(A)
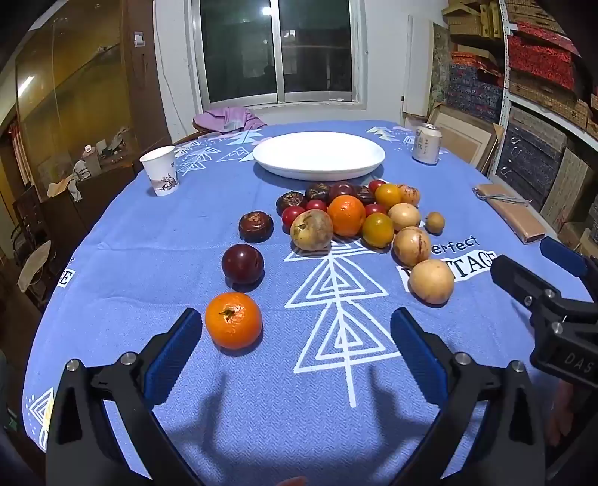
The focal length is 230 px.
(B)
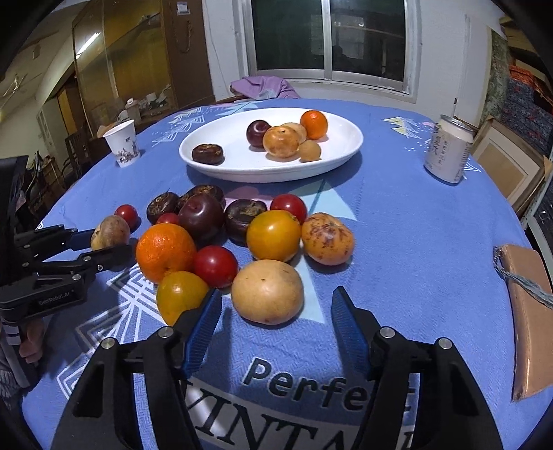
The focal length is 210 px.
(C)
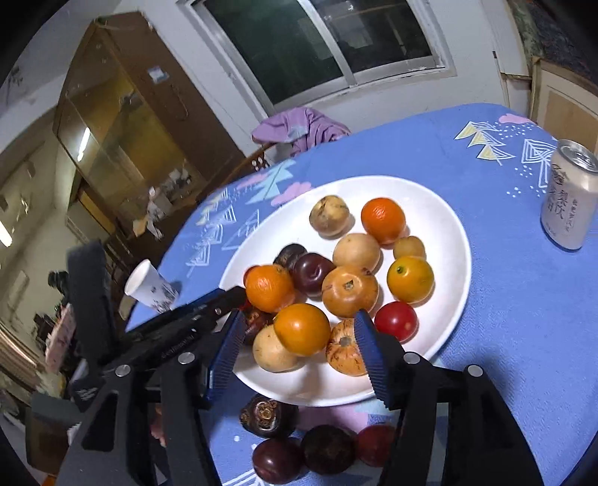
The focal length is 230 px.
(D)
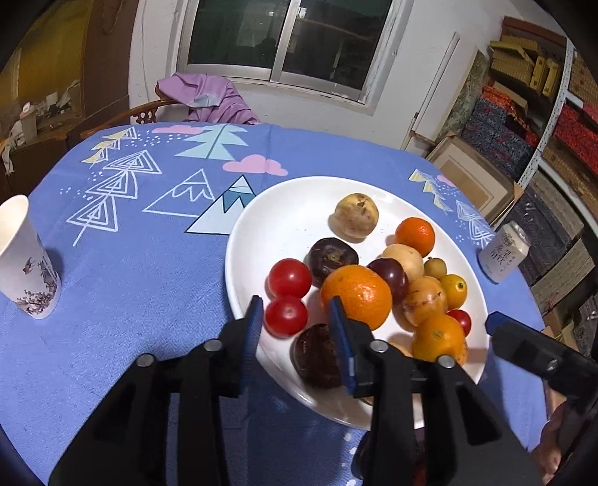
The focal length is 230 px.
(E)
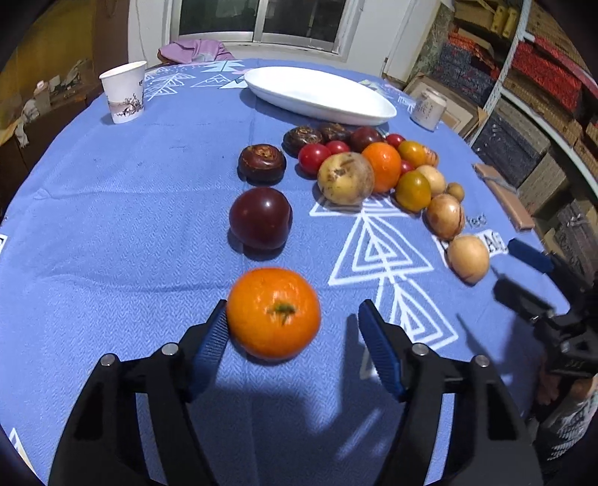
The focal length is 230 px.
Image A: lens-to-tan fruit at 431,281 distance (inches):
7.0
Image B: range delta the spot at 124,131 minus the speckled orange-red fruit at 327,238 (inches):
6.2
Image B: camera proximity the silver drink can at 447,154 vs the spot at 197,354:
spot at 197,354
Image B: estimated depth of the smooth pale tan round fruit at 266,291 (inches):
4.5
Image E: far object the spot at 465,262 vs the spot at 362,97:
spot at 362,97
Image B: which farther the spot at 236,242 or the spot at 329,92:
spot at 329,92
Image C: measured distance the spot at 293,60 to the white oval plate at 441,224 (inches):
53.9
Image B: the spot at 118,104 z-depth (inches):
47.7
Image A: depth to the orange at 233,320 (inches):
6.0
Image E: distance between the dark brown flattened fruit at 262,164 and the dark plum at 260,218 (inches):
2.9
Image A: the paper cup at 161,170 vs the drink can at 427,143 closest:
paper cup
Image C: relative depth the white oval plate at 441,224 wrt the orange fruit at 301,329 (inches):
1.2
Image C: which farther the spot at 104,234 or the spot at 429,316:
spot at 104,234
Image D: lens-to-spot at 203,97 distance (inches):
27.8
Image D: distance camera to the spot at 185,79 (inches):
26.4
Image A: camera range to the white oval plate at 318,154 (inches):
18.2
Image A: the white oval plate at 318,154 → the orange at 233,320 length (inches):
16.1
